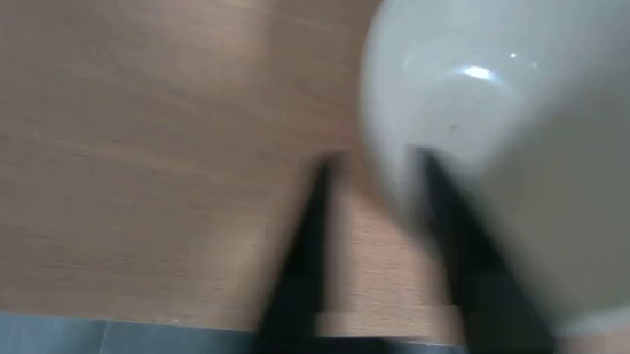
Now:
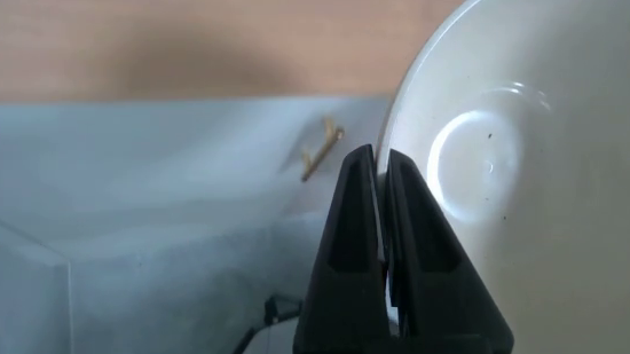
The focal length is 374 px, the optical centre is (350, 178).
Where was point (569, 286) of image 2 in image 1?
out of view
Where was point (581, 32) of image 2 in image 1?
out of view
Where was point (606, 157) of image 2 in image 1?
out of view
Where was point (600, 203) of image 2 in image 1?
out of view
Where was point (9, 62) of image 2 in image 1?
out of view
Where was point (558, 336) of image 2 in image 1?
out of view
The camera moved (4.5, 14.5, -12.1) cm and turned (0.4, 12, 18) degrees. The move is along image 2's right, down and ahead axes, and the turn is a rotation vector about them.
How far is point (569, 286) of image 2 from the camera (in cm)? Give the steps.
Same point in image 1: out of view, so can't triangulate
Depth ~ 14.9 cm
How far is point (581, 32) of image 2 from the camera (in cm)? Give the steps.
Same point in image 1: out of view, so can't triangulate
Depth ~ 13.7 cm
